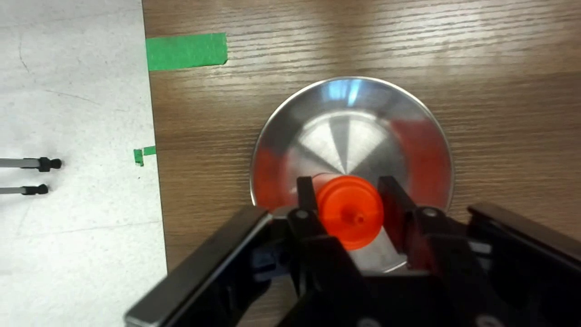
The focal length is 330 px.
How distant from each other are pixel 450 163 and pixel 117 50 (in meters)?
0.97

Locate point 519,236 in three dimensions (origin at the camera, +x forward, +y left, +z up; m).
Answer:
(0.108, -0.073, -0.023)

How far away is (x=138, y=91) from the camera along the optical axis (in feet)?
3.05

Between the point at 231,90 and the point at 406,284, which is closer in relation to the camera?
the point at 406,284

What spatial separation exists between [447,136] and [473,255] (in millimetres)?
181

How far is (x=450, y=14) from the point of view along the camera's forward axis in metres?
0.25

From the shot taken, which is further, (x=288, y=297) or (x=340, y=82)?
(x=340, y=82)

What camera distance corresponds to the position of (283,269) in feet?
0.37

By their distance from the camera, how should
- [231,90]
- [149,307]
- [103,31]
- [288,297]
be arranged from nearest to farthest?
[149,307], [288,297], [231,90], [103,31]

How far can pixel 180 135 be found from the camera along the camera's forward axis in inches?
10.00

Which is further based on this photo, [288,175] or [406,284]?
[288,175]

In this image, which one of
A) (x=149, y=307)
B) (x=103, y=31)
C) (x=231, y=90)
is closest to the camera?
(x=149, y=307)

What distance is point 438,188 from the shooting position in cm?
23.7

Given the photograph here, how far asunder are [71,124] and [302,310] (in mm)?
1071

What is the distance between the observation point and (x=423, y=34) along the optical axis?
0.830 feet

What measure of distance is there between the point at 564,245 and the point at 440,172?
0.454ft

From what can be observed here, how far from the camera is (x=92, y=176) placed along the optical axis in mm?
950

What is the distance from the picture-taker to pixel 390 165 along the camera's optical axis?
0.813ft

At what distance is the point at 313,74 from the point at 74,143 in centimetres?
93.5

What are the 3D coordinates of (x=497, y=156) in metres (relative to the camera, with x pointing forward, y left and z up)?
(0.255, -0.157, 0.007)

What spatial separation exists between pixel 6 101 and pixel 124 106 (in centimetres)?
33.3

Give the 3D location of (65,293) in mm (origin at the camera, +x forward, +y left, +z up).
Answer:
(978, 665, -376)

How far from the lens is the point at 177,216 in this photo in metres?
0.26
